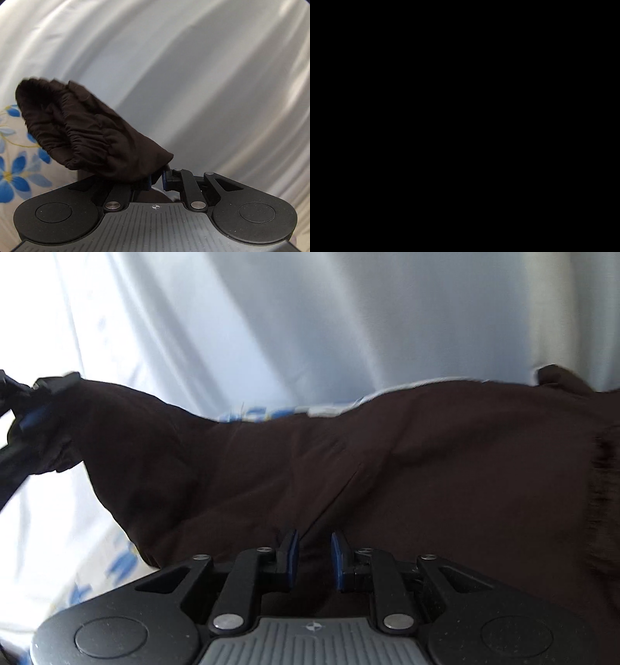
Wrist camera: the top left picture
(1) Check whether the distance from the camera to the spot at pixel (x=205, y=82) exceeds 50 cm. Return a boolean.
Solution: False
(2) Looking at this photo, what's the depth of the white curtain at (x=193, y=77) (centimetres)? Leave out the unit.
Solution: 36.5
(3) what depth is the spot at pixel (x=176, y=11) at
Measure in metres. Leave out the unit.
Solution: 0.305
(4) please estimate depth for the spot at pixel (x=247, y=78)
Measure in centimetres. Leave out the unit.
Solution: 33.7
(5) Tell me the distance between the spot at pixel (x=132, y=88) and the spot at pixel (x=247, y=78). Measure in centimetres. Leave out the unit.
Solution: 34.7
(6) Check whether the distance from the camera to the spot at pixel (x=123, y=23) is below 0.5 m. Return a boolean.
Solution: True
